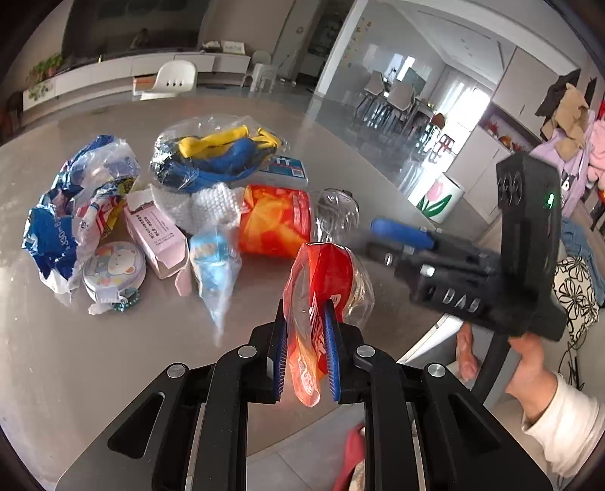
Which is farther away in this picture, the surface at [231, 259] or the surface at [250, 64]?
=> The surface at [250, 64]
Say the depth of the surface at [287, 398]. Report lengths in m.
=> 0.128 m
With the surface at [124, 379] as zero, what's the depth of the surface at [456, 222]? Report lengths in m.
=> 1.489 m
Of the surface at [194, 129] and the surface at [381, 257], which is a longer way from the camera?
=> The surface at [194, 129]
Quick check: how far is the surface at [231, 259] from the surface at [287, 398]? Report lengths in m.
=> 0.096 m
